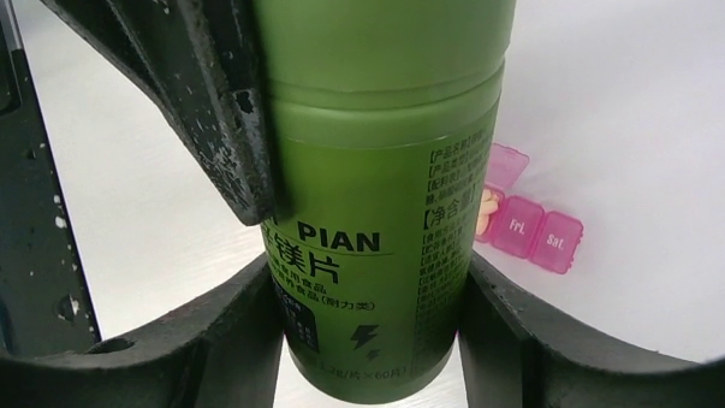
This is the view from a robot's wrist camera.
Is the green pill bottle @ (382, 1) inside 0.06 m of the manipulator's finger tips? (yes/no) No.
